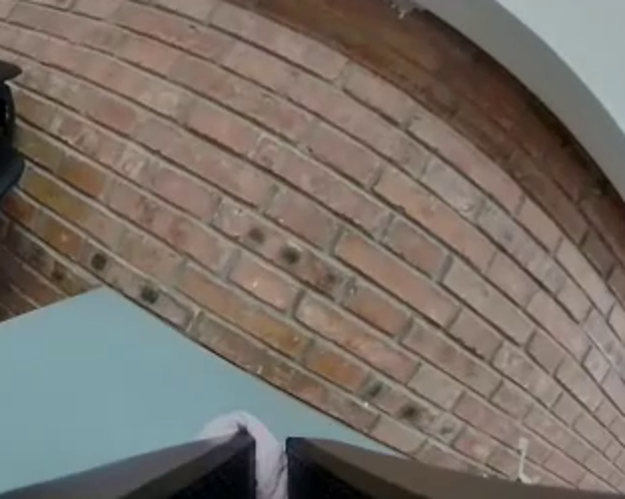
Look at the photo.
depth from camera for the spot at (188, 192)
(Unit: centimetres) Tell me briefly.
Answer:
The depth of the spot at (188, 192) is 44.5 cm.
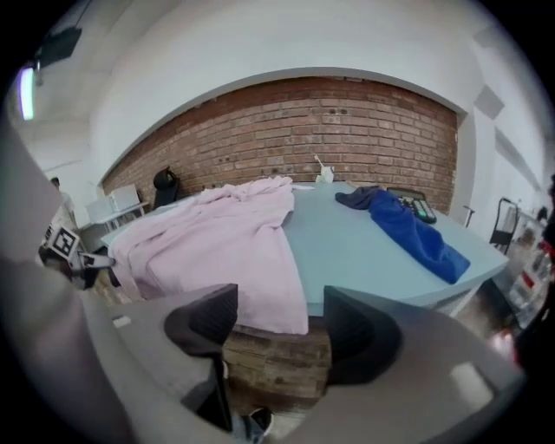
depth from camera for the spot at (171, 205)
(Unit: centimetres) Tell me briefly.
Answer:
The depth of the spot at (171, 205) is 57.4 cm.
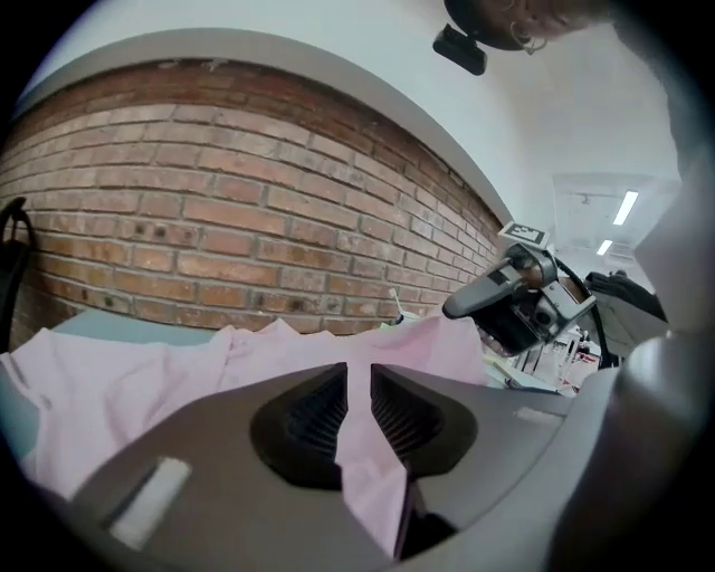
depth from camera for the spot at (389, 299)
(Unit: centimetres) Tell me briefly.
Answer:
The depth of the spot at (389, 299) is 53.8 cm.
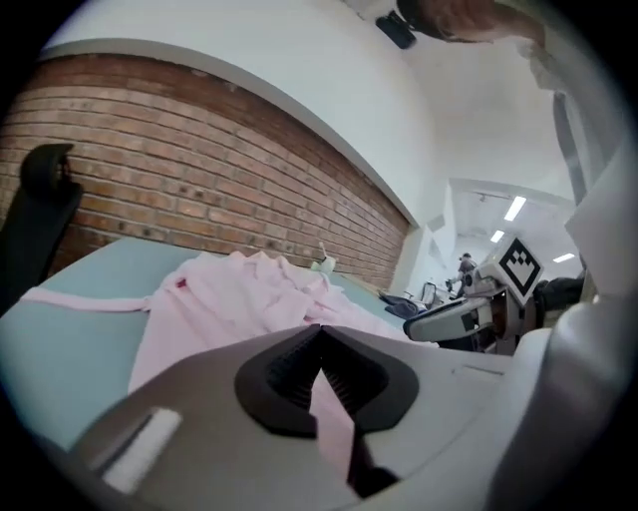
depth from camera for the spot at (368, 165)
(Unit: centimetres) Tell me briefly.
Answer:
The depth of the spot at (368, 165) is 75.7 cm.
